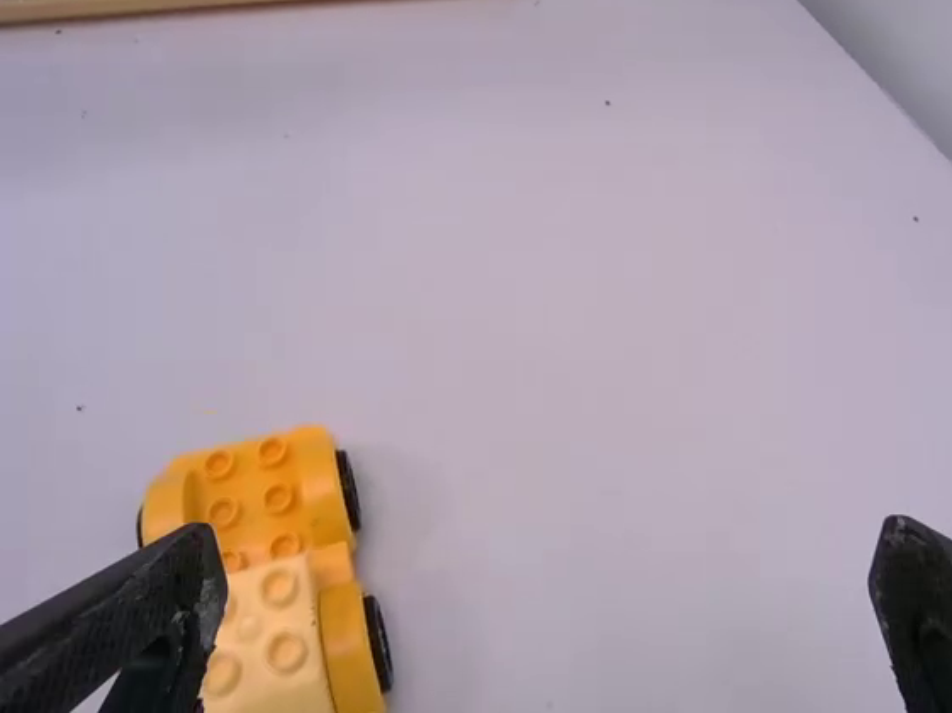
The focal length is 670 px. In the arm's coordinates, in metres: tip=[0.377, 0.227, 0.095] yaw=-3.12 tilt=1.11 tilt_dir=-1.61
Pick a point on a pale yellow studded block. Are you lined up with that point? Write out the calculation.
Pale yellow studded block: at (265, 666)
Going straight down, the gripper lands at: (498, 694)
Gap right in the picture ~ -0.059 m
Gap up in the picture ~ 0.000 m
Picture right, in the arm's axes = (cos(yaw), sin(yaw)) = (cos(-3.12), sin(-3.12)) = (-1.000, -0.022)
Picture up, in the arm's axes = (-sin(yaw), cos(yaw)) = (0.022, -1.000)
Move = gap right * picture right + gap up * picture up = -0.059 * (-1.000, -0.022) + 0.000 * (0.022, -1.000) = (0.059, 0.001) m
New position = tip + move = (0.377, 0.227) + (0.059, 0.001) = (0.436, 0.228) m
Length of the move = sqrt(0.059**2 + 0.001**2) = 0.059 m
Lined up (within 0.02 m)? 0.059 >= 0.02, so no
